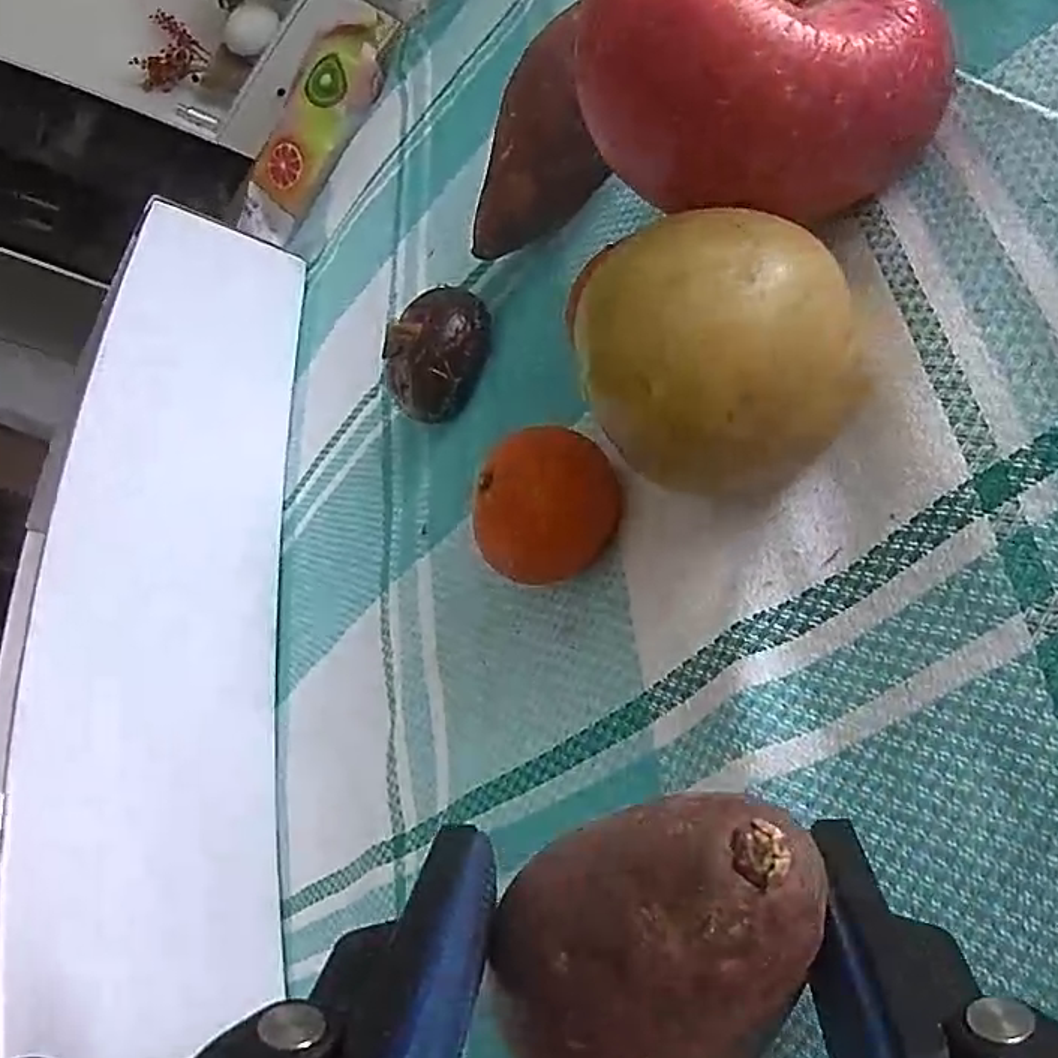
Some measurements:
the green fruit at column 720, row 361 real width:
44 mm
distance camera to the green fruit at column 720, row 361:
132 mm
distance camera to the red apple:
123 mm
